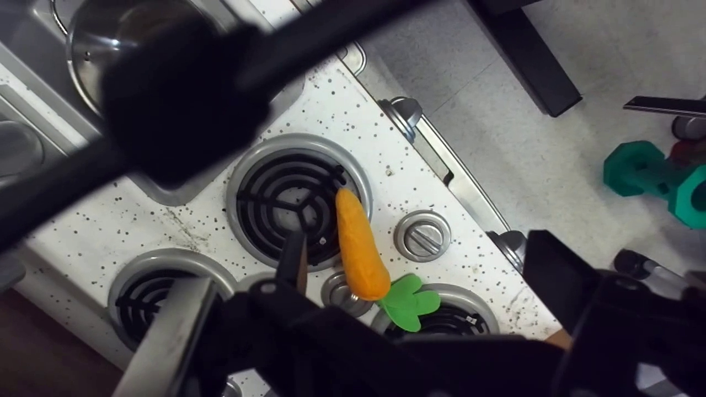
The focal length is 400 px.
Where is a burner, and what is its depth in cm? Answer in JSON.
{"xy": [293, 171], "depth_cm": 36.4}
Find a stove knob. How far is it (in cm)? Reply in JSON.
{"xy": [422, 232], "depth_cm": 38.2}
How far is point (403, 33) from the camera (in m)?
0.894
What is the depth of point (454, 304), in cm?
40.1
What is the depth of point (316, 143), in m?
0.359
